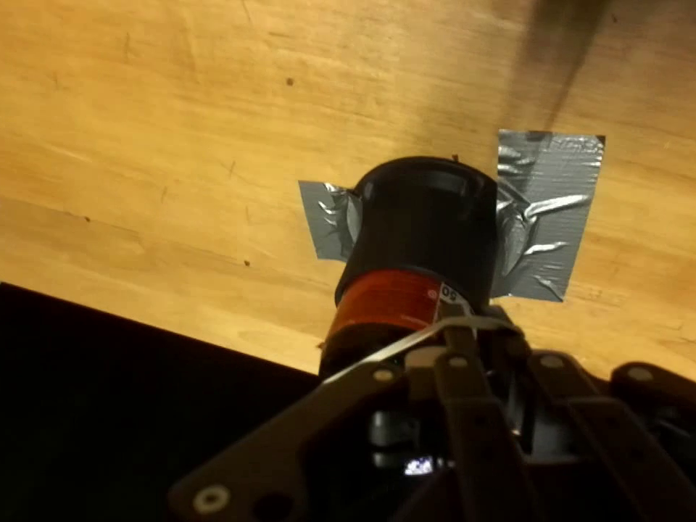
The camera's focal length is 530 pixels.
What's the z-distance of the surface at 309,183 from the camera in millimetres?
327 millimetres
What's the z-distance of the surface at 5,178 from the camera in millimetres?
429 millimetres
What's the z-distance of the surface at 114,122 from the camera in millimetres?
339 millimetres
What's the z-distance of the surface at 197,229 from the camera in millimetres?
400 millimetres
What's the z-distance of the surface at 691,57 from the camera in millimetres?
203 millimetres
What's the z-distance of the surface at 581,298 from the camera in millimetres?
325 millimetres
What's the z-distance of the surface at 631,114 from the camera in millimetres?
228 millimetres
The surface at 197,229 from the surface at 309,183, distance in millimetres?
117 millimetres
